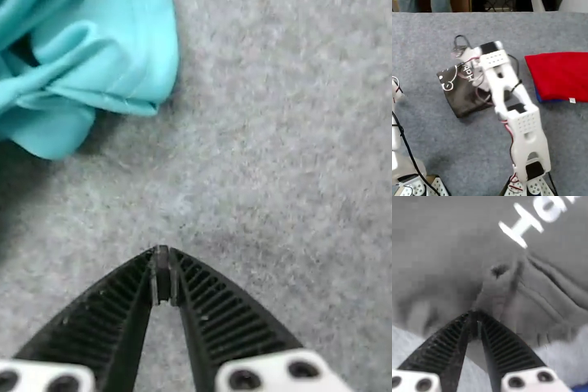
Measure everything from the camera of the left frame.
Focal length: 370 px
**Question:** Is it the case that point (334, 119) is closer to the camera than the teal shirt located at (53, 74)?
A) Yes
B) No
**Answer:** B)

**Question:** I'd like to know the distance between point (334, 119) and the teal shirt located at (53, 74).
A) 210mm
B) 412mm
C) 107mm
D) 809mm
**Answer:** C)

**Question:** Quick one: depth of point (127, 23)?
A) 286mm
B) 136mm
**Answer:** B)

